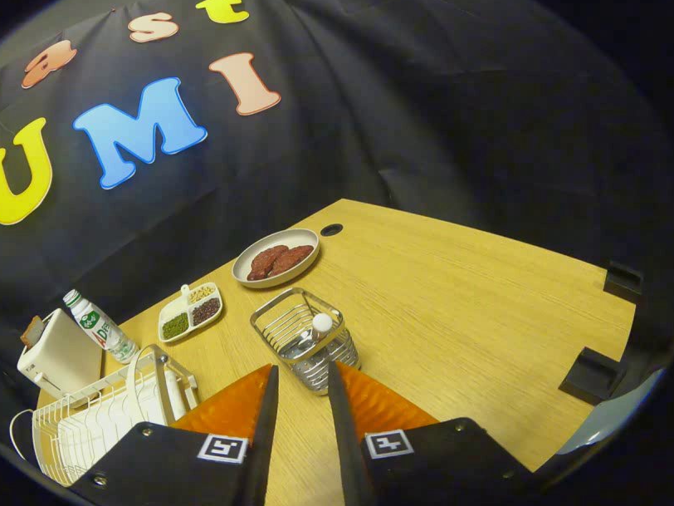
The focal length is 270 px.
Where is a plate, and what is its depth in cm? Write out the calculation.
Location: (292, 238)
Opposite edges: (235, 279), (318, 238)
Size in pixels = √((318 - 235)² + (279 - 238)²) = 93 px
Physical size ≈ 20.6 cm
Depth = focal length · physical size / size in pixels = 270 · 20.6 / 93 = 59.8 cm
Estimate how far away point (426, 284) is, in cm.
35.9
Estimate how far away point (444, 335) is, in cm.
26.8
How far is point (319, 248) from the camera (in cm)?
60.3
